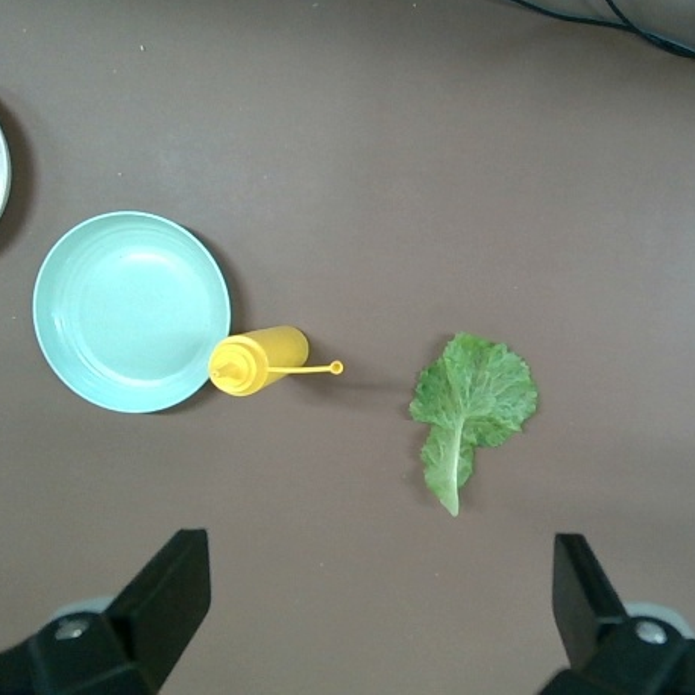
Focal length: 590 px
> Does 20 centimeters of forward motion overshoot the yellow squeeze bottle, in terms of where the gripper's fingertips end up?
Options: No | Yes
No
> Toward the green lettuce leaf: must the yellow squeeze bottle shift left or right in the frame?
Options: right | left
right
